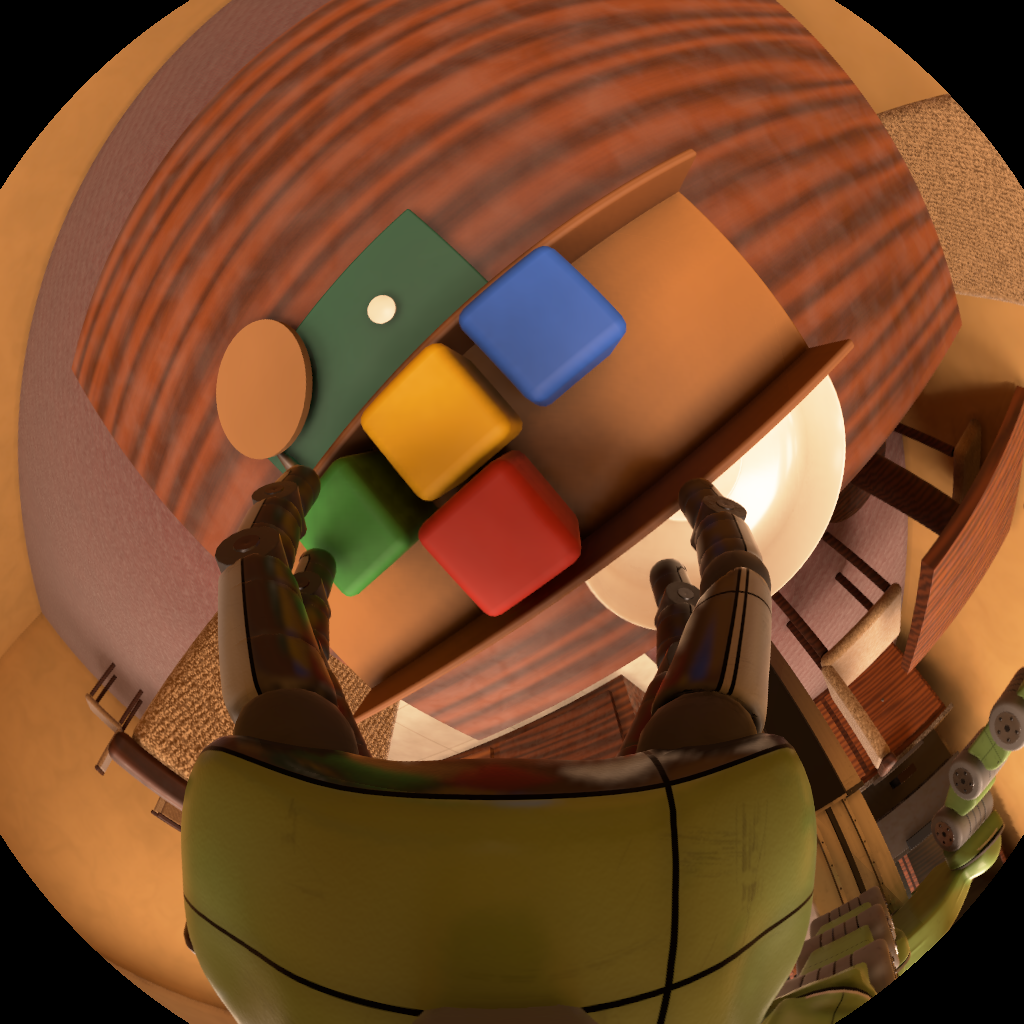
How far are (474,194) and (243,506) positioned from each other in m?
0.361

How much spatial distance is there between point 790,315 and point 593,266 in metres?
0.254

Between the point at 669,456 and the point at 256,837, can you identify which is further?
the point at 669,456

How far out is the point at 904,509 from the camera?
2.592 ft

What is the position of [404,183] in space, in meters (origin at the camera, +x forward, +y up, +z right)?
(0.194, 0.257, -0.084)

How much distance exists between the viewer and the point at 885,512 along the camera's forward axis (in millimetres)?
1230

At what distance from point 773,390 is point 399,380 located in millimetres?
170

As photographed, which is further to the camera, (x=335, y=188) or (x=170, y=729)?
(x=170, y=729)

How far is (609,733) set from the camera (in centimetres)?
128.4

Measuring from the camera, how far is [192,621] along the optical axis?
4.515 feet

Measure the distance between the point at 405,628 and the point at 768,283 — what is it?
16.27 inches

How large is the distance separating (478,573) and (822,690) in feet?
11.239

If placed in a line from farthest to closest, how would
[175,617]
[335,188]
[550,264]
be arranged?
[175,617] → [335,188] → [550,264]

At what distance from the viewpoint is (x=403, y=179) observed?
7.58 inches

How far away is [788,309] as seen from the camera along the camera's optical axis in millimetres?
238

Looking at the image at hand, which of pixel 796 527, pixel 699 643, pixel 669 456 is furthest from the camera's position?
pixel 796 527

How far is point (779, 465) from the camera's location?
0.930ft

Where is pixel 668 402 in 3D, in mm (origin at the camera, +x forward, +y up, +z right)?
(160, 53, 76)

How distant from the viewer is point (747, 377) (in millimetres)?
149

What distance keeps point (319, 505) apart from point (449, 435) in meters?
0.067

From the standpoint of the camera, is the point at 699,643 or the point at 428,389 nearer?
the point at 699,643

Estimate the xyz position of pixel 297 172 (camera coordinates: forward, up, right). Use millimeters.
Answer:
(175, 291, -184)

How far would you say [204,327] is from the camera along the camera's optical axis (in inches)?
8.92
